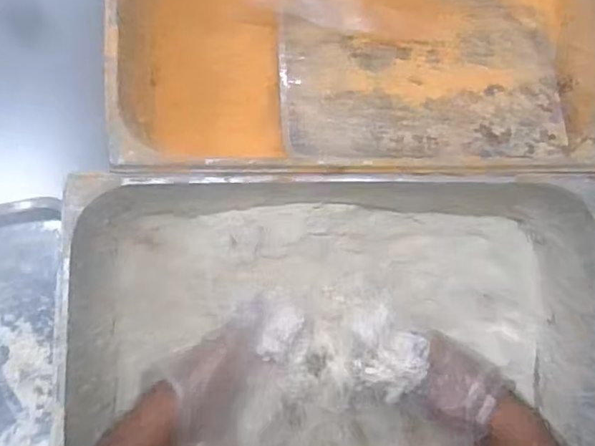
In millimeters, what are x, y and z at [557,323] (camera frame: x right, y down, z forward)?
(291, 113, 616)

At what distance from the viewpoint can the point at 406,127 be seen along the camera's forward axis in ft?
2.039

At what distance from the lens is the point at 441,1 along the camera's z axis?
0.689m

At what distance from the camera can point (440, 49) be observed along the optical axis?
2.165 feet

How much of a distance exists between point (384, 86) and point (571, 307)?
1.036ft

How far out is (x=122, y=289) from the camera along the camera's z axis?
0.640 metres

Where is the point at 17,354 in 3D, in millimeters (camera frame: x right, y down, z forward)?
(-313, 148, 646)

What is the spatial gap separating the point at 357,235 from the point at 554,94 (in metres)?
0.282

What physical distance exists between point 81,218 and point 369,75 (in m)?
0.341

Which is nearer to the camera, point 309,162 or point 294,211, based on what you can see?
point 309,162

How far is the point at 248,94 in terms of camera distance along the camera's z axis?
703mm

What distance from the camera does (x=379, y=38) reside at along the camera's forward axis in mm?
655

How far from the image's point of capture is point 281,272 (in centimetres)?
60.8

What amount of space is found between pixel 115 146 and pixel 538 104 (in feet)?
1.513

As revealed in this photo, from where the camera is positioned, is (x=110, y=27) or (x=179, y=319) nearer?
(x=110, y=27)

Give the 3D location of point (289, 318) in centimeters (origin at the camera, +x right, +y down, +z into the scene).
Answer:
(-0.6, 8.4, 49.6)

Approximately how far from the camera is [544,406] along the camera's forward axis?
2.091 ft

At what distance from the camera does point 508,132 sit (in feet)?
2.055

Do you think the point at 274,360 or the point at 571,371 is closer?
the point at 274,360

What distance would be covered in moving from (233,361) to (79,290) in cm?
17.3

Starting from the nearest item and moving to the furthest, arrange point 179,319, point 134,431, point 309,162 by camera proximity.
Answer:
1. point 134,431
2. point 309,162
3. point 179,319

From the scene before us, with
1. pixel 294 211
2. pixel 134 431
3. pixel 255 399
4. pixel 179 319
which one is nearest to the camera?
pixel 134 431

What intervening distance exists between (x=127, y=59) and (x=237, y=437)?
0.370 metres
